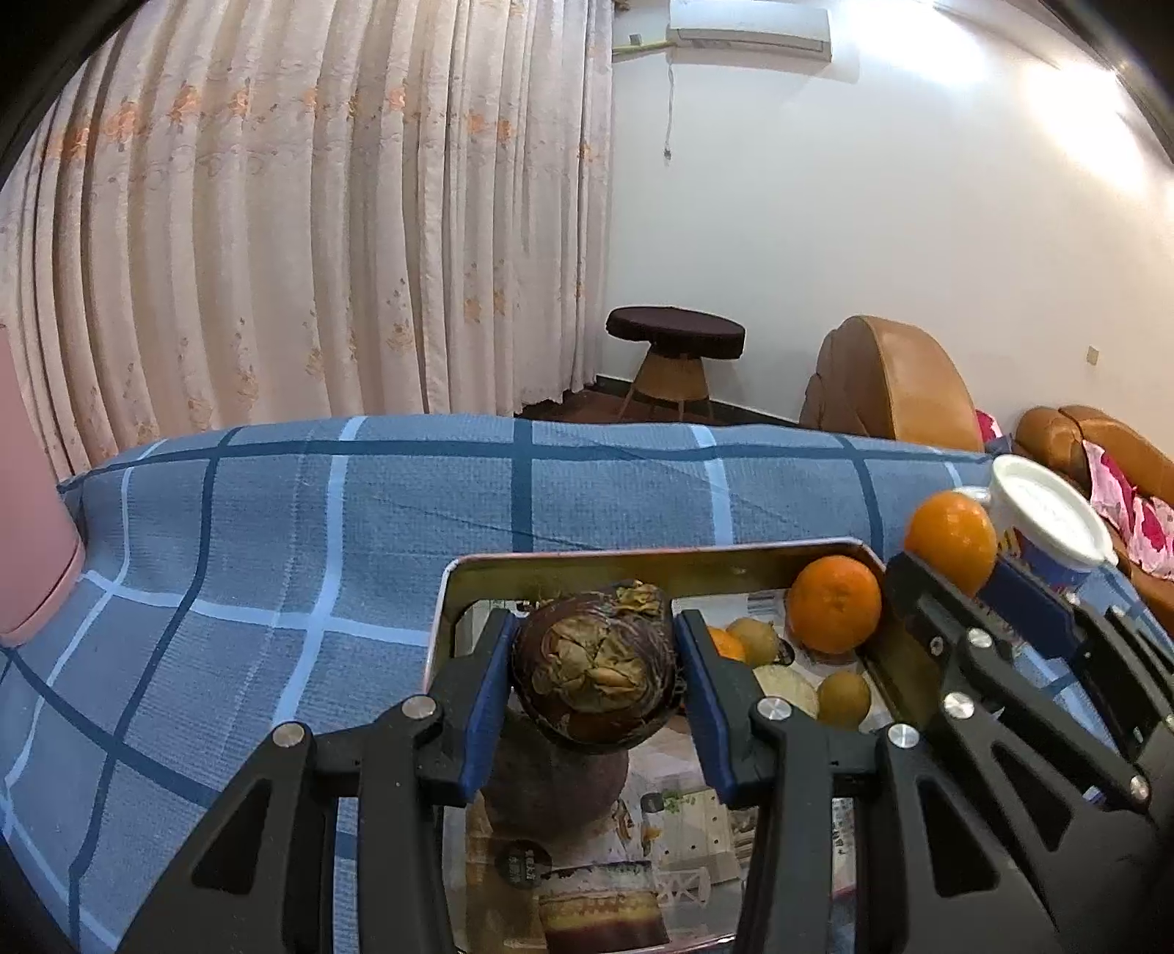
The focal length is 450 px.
Operator: What's the grasp width for the dark wrinkled fruit at pixel (593, 660)?
Robot: Approx. 3.8 centimeters
Operator: How do the dark wrinkled fruit at pixel (593, 660) and the kiwi at pixel (756, 634) compare, which is closer to the camera?
Robot: The dark wrinkled fruit
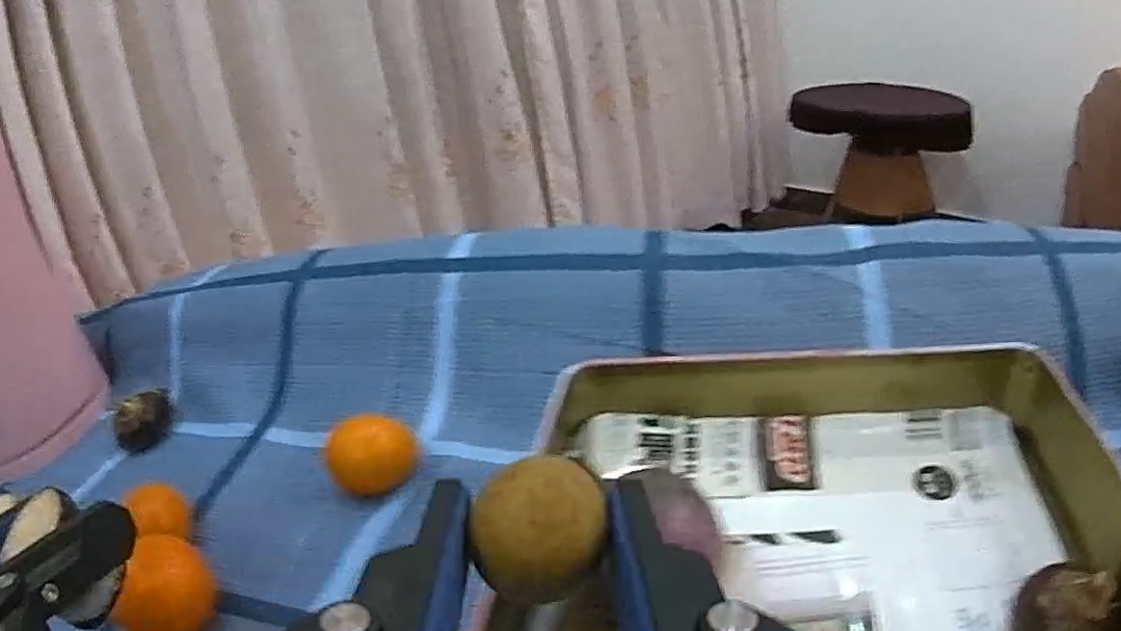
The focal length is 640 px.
Operator: What's the grasp width for the small brown round fruit at pixel (537, 518)?
Robot: Approx. 2.7 centimeters
